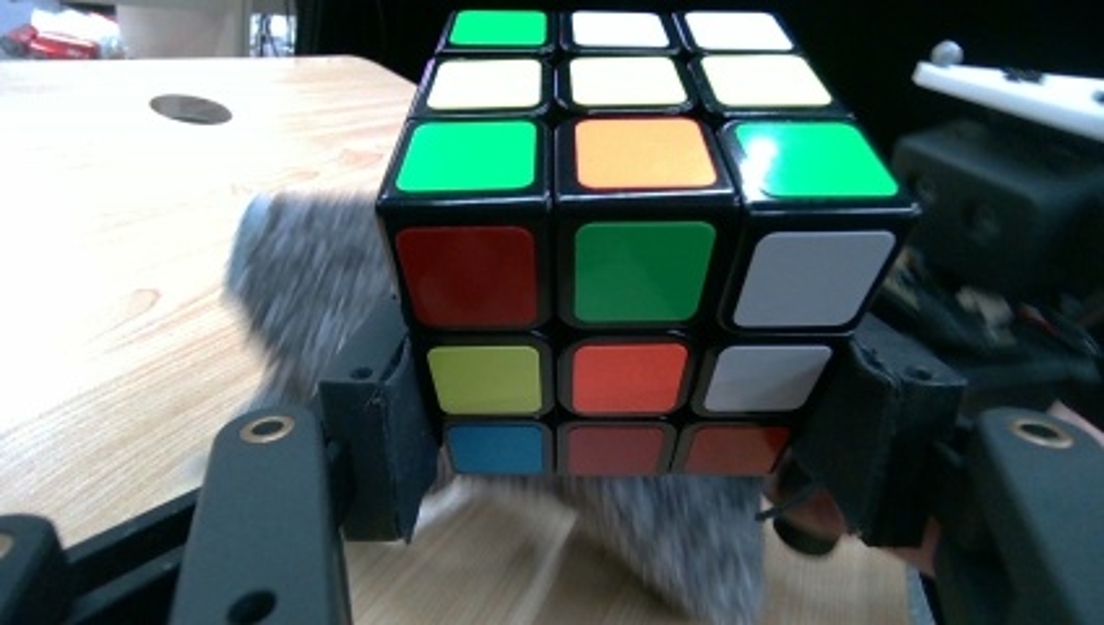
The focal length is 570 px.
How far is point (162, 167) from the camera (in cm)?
32.7
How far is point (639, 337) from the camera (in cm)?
8.0
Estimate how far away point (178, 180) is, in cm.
32.3
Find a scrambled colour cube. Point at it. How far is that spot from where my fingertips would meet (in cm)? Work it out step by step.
Where the fingertips would meet: pixel (599, 350), depth ≈ 11.4 cm
Scrambled colour cube: pixel (634, 235), depth ≈ 6.8 cm
Ahead = object depth - fingertip depth = 6.8 - 11.4 = -4.6 cm
Right of the fingertips ≈ 0.0 cm
Down from the fingertips ≈ -1.7 cm
Straight-line distance = sqrt(ahead^2 + right^2 + down^2) = sqrt((-4.6)^2 + 0.0^2 + (-1.7)^2) = 4.9 cm
